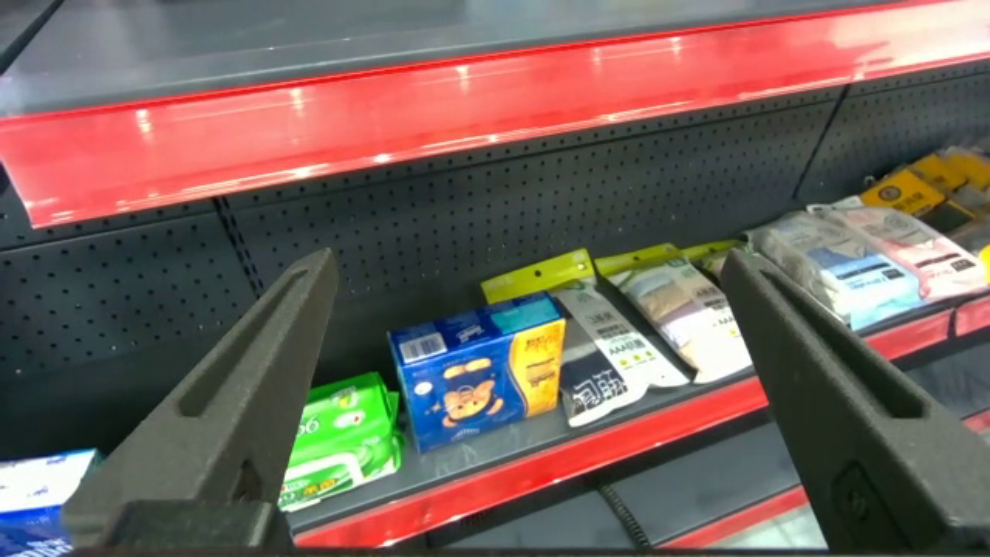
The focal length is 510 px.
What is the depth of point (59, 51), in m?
0.224
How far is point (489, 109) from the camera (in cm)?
23.6
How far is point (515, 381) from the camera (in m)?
0.508
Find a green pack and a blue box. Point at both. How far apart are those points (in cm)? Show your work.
Green pack: pixel (348, 440), depth ~ 44.4 cm
Blue box: pixel (480, 358), depth ~ 46.4 cm
Offset in the image plane ~ 13.5 cm
Depth offset = 46.4 - 44.4 = 2.0 cm
Straight-line distance = sqrt(offset in the image plane**2 + depth offset**2) = sqrt(13.5**2 + 2.0**2) = 13.6 cm
